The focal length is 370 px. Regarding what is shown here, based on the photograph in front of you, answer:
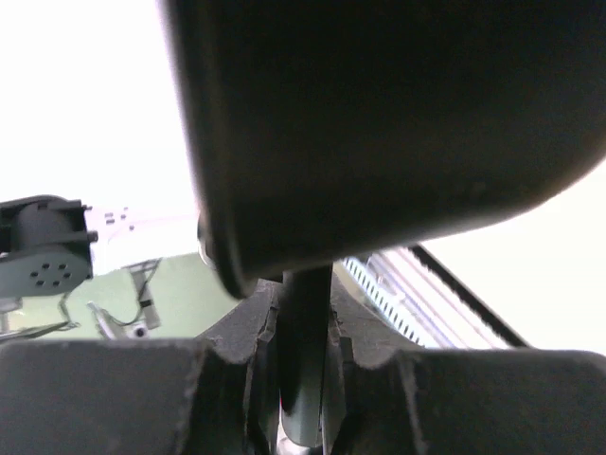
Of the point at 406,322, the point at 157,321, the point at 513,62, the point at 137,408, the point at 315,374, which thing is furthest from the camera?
the point at 157,321

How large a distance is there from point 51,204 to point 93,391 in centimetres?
44.2

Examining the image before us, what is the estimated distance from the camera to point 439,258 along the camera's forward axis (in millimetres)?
409

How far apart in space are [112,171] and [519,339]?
68.9cm

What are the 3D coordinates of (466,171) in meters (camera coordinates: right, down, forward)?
(0.028, -0.010, 0.064)

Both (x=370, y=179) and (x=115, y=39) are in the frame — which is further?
(x=115, y=39)

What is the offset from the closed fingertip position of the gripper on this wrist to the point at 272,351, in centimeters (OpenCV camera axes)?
(-0.5, 0.8, -7.6)

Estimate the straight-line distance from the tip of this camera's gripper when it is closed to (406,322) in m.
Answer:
0.385

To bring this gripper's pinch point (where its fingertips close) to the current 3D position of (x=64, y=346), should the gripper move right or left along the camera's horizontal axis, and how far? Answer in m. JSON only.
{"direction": "left", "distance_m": 0.021}

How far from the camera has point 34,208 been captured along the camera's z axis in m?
0.383

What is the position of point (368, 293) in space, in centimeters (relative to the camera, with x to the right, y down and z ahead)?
(9.4, 9.9, 55.8)

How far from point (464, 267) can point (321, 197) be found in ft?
1.185

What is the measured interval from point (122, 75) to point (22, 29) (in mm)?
132

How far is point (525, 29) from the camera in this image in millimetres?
53

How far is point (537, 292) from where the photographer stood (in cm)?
31.8

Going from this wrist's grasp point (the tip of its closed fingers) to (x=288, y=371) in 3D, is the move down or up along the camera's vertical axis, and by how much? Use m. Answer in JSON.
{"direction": "down", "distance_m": 0.023}

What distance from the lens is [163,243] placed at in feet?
1.422

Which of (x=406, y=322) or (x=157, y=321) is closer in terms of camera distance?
(x=406, y=322)

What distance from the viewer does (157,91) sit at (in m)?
0.642

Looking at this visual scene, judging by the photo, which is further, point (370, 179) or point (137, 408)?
point (370, 179)

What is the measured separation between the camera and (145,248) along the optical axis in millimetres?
422

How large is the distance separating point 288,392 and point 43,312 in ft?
2.865

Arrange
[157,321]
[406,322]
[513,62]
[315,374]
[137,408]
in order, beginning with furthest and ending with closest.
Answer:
[157,321] > [406,322] > [315,374] > [513,62] > [137,408]

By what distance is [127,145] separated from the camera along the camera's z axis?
0.671 metres

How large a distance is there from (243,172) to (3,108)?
0.691 metres

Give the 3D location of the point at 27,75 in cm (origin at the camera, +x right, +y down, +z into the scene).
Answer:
(-41.0, -22.4, 54.0)

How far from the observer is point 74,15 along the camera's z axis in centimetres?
52.2
